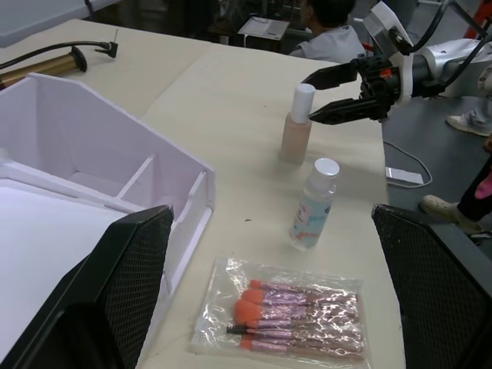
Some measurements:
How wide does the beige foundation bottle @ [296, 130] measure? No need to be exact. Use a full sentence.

The beige foundation bottle @ [296, 130] has a width of 34 mm.

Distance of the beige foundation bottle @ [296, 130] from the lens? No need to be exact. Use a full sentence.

From the lens, the beige foundation bottle @ [296, 130] is about 390 mm away.

